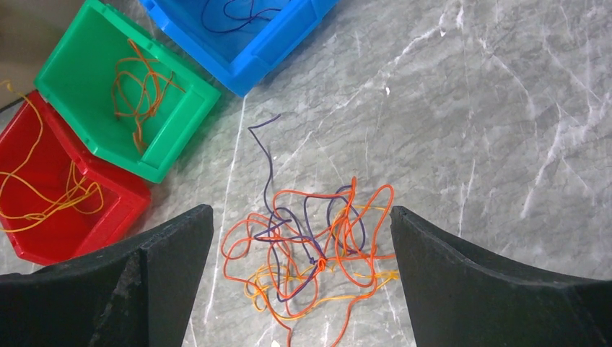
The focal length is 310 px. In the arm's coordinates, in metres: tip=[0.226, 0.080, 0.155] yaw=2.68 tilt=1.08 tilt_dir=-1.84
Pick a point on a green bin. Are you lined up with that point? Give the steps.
Green bin: at (75, 79)
Where the gripper would land if it went straight down: (360, 219)
Gap right in the picture ≈ -0.326 m
Gap up in the picture ≈ 0.165 m
Picture right, in the arm's axes = (cos(yaw), sin(yaw)) = (cos(2.68), sin(2.68)) = (-0.895, 0.445)
Picture up, in the arm's axes = (-sin(yaw), cos(yaw)) = (-0.445, -0.895)
Move = gap right × picture right + gap up × picture up = -0.326 × (-0.895, 0.445) + 0.165 × (-0.445, -0.895) = (0.218, -0.293) m
Target = tip + move = (0.226, 0.080) + (0.218, -0.293) = (0.444, -0.213) m
Distance to move = √(0.218² + (-0.293)²) = 0.365 m
Lined up (within 0.02 m)? 0.365 ≥ 0.02, so no
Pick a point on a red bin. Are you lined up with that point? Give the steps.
Red bin: at (73, 233)
Where the gripper would land if it went straight down: (360, 219)
Gap right in the picture ≈ -0.333 m
Gap up in the picture ≈ -0.015 m
Picture right, in the arm's axes = (cos(yaw), sin(yaw)) = (cos(2.68), sin(2.68)) = (-0.895, 0.445)
Picture up, in the arm's axes = (-sin(yaw), cos(yaw)) = (-0.445, -0.895)
Move = gap right × picture right + gap up × picture up = -0.333 × (-0.895, 0.445) + (-0.015) × (-0.445, -0.895) = (0.305, -0.135) m
Target = tip + move = (0.226, 0.080) + (0.305, -0.135) = (0.531, -0.055) m
Distance to move = √(0.305² + (-0.135)²) = 0.334 m
Lined up (within 0.02 m)? 0.334 ≥ 0.02, so no
